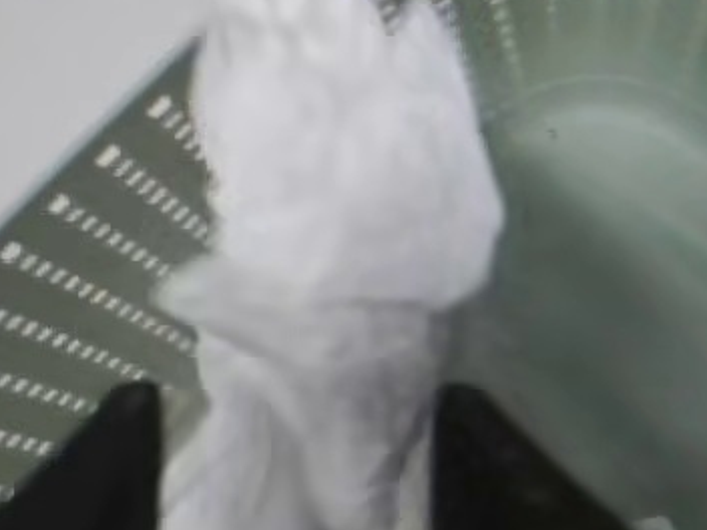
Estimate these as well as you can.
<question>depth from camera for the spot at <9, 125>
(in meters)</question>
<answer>0.356</answer>
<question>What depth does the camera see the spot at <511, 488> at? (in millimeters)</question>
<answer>94</answer>
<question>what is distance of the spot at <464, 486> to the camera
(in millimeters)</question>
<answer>105</answer>
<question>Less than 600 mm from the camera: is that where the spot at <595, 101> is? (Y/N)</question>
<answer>Y.</answer>
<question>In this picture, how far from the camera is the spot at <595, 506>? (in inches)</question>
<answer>3.7</answer>
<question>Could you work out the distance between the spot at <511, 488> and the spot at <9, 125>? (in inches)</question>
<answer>12.1</answer>
